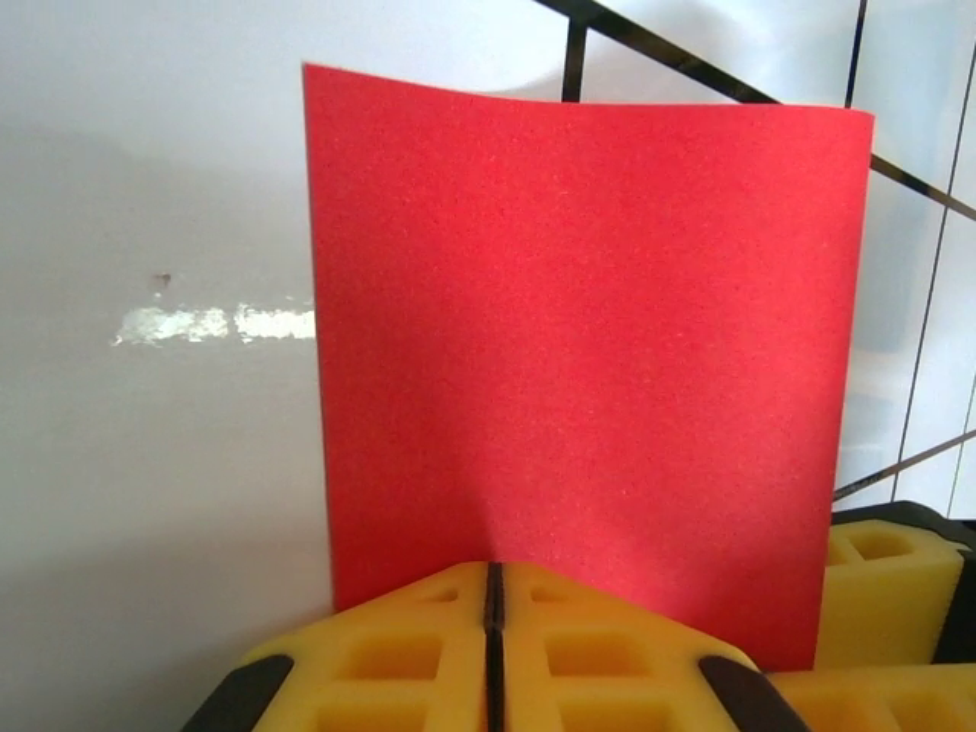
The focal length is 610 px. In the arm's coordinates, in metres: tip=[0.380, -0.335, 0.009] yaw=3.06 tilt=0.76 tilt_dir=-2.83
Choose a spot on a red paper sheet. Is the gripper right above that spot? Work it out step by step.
Red paper sheet: pixel (584, 305)
Spot straight below the gripper: (485, 583)
Error right in the image ≈ 0.011 m
Error up in the image ≈ 0.044 m
Image right, in the arm's axes = (cos(yaw), sin(yaw)) = (cos(3.06), sin(3.06)) = (-0.997, 0.082)
Image up, in the arm's axes = (-sin(yaw), cos(yaw)) = (-0.082, -0.997)
Move = error right × image right + error up × image up = 0.011 × (-0.997, 0.082) + 0.044 × (-0.082, -0.997) = (-0.015, -0.043) m
Goal = tip + move = (0.380, -0.335) + (-0.015, -0.043) = (0.365, -0.378) m
Length of the move = √((-0.015)² + (-0.043)²) = 0.046 m
Lined up (within 0.02 m)? 0.046 ≥ 0.02, so no
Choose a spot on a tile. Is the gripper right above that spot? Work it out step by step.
Tile: pixel (903, 217)
Spot straight below the gripper: (485, 583)
Error right in the image ≈ 0.171 m
Error up in the image ≈ 0.062 m
Image right, in the arm's axes = (cos(yaw), sin(yaw)) = (cos(3.06), sin(3.06)) = (-0.997, 0.082)
Image up, in the arm's axes = (-sin(yaw), cos(yaw)) = (-0.082, -0.997)
Move = error right × image right + error up × image up = 0.171 × (-0.997, 0.082) + 0.062 × (-0.082, -0.997) = (-0.176, -0.048) m
Goal = tip + move = (0.380, -0.335) + (-0.176, -0.048) = (0.204, -0.383) m
Length of the move = √((-0.176)² + (-0.048)²) = 0.182 m
Lined up (within 0.02 m)? 0.182 ≥ 0.02, so no
